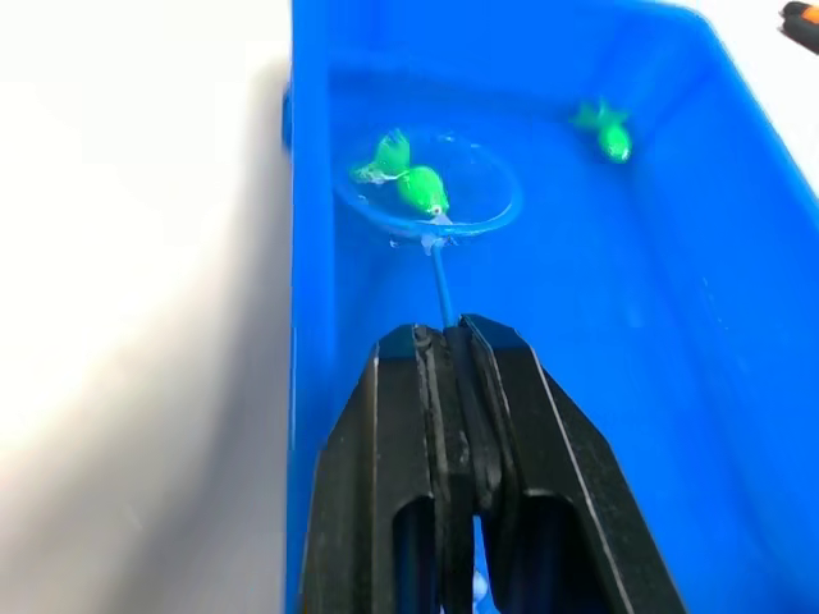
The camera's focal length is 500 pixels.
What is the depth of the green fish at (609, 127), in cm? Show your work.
True size ≈ 3.5 cm
Edges: (585, 103), (632, 150)
Size in pixels = √((632 - 585)² + (150 - 103)²) = 66 px
Depth = focal length × true size / size in pixels = 500 × 3.5 / 66 = 26.5 cm
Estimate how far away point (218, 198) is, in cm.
20.5
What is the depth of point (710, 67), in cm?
21.9
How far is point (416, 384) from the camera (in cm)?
6.7
